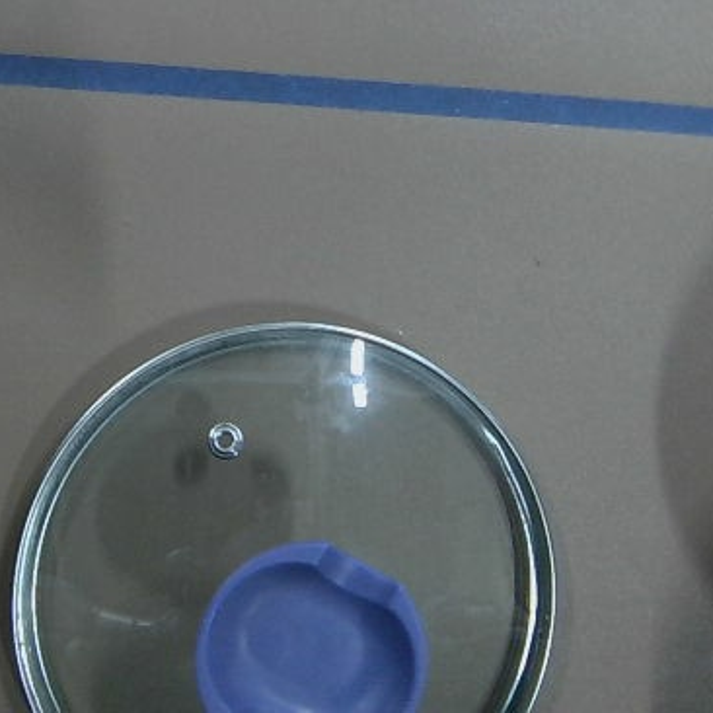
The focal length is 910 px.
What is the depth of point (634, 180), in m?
0.305
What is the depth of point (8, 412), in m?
0.288
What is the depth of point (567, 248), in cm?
30.3
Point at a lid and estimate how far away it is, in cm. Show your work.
Pixel: (252, 441)
Opposite edges: (28, 518), (542, 518)
Apparent span = 542 - 28 = 514 px
Actual span ≈ 16.7 cm
Distance = focal length × actual span / apparent span = 910 × 16.7 / 514 = 29.6 cm
